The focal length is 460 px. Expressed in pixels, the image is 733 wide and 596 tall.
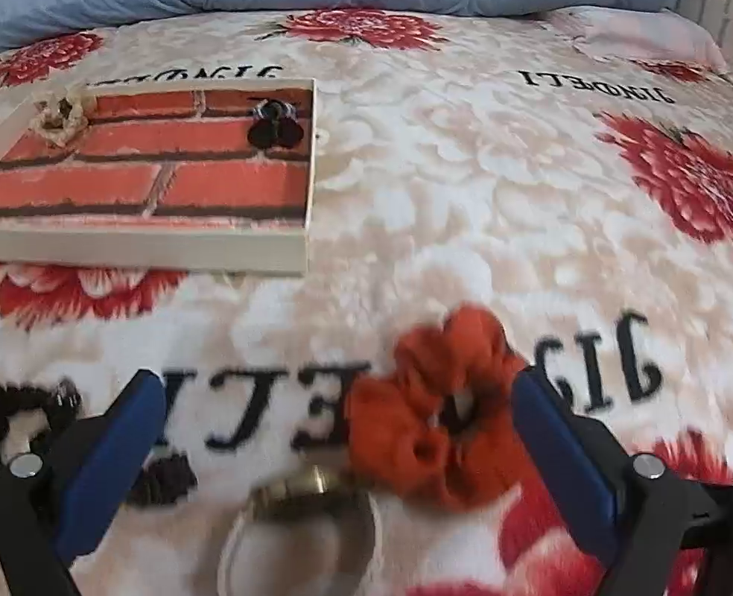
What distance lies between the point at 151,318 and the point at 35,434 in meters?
0.098

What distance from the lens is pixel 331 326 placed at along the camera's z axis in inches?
9.91

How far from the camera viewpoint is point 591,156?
1.292ft

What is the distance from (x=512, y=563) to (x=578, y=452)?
108mm

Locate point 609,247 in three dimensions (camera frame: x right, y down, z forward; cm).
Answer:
(17.9, -3.2, 30.3)

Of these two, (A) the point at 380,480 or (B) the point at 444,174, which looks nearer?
(A) the point at 380,480

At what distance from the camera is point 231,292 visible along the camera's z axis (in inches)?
10.42

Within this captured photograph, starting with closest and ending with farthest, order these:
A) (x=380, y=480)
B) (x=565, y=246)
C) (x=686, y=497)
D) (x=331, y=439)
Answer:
(x=686, y=497), (x=380, y=480), (x=331, y=439), (x=565, y=246)

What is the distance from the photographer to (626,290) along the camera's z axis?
0.897 feet

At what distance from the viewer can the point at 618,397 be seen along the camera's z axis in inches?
8.63

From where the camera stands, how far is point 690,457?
0.187 m

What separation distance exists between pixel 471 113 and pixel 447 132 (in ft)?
0.198

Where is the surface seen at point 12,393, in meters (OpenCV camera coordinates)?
(-0.178, 0.056, 0.180)

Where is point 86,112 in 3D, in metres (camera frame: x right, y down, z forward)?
(-0.290, -0.186, 0.384)

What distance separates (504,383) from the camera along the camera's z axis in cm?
19.2

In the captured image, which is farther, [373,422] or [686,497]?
[373,422]

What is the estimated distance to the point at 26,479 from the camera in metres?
0.062

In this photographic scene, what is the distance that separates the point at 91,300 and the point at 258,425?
137 mm

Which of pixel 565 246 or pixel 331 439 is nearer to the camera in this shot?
pixel 331 439

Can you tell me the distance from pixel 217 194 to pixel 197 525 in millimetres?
238

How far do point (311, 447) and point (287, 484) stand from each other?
0.045 meters

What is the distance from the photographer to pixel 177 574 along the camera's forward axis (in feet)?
0.488

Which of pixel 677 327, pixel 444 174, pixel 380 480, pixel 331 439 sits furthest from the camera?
pixel 444 174
